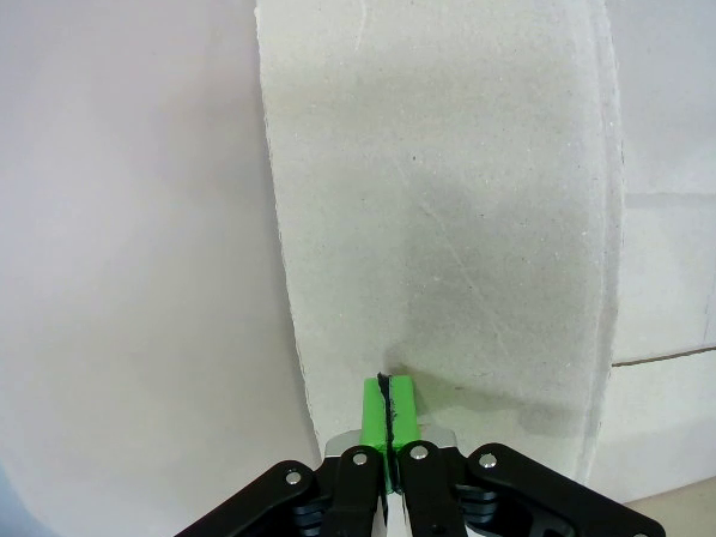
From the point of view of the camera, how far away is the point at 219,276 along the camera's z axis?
0.217 m

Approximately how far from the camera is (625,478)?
0.231 meters

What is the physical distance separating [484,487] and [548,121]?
0.109 metres

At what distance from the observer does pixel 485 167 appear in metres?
0.133

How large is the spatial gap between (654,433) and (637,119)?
194mm

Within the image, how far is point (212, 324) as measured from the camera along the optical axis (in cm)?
22.5

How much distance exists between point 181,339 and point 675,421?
0.315 meters

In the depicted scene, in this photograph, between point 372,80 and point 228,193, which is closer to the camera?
point 372,80

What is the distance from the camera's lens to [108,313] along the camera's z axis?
23.1cm

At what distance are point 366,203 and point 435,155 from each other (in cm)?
2.8

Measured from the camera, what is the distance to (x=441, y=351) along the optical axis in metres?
0.151

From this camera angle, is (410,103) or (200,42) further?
(200,42)

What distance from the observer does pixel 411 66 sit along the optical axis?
12.8cm

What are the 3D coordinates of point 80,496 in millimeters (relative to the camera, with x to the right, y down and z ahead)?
(-246, 200, 289)

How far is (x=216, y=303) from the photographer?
0.222 meters

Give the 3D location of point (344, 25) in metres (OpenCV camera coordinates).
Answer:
(-0.004, -0.080, 0.128)

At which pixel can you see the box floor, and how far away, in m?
(675, 264), 0.191 m

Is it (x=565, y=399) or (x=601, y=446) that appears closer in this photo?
(x=565, y=399)
